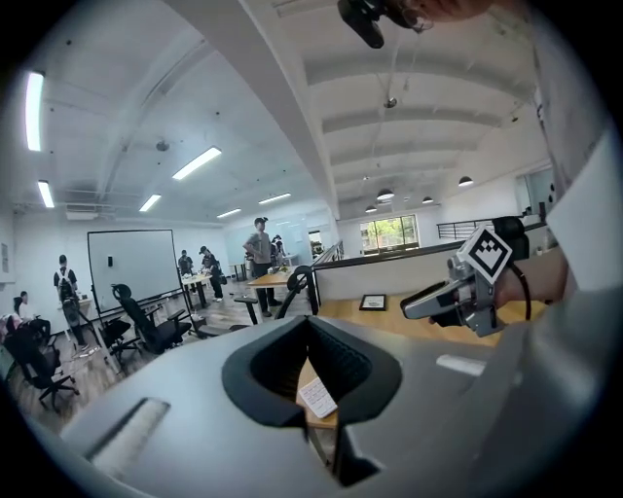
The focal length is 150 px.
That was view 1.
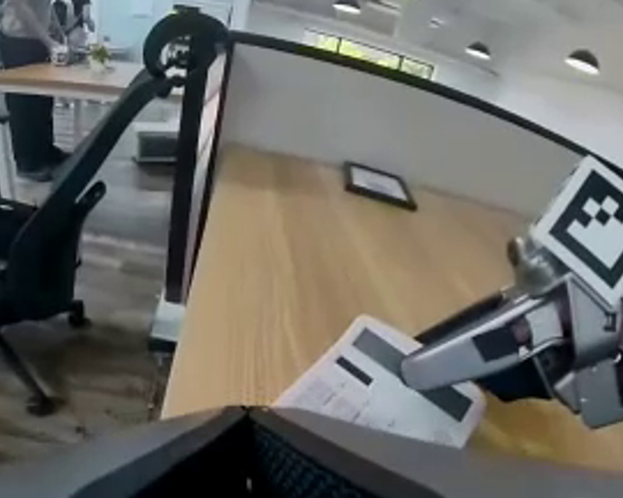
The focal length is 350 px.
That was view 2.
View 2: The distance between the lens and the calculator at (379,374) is 0.2 meters.
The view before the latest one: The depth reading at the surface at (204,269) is 3.7 meters.
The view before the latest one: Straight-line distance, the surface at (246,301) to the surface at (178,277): 1.5 meters.
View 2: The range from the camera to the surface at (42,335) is 1.0 meters.
